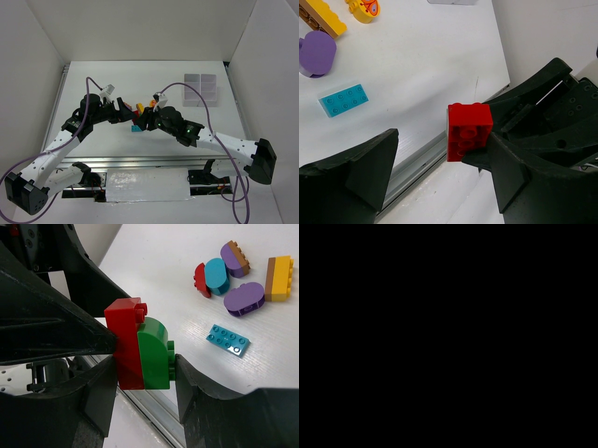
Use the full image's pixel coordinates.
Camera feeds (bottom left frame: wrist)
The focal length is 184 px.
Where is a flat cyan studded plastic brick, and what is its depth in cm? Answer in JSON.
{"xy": [228, 340], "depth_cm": 30.9}
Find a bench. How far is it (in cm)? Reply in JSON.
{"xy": [163, 270], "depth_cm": 44.9}
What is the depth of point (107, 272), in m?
0.575
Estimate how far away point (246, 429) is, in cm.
3.9
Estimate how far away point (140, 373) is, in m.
0.132
